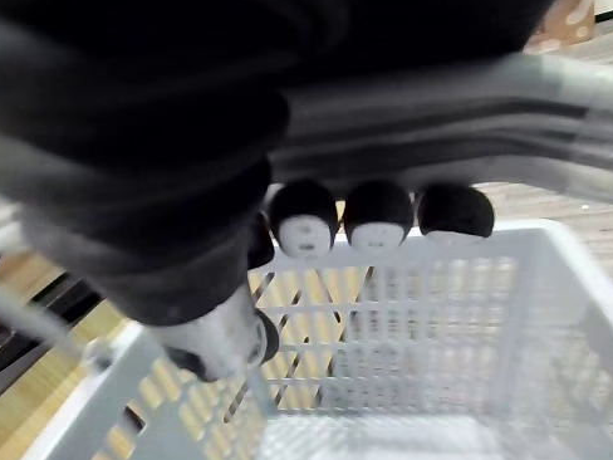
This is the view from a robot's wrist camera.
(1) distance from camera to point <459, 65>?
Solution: Approximately 73 millimeters
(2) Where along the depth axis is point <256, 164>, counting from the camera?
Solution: Approximately 64 millimeters
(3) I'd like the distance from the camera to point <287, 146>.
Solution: Approximately 86 millimeters
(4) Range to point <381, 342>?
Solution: Approximately 327 millimeters
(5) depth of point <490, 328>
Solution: Approximately 294 millimeters
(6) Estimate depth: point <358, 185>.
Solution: Approximately 101 millimeters
